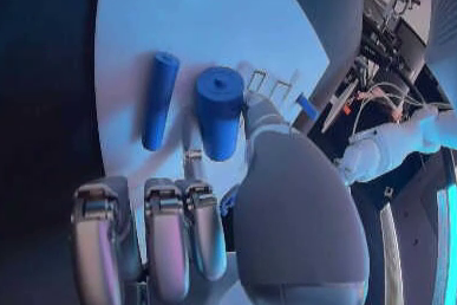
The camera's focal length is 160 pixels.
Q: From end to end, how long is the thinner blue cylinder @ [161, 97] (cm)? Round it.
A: The length of the thinner blue cylinder @ [161, 97] is about 5 centimetres.
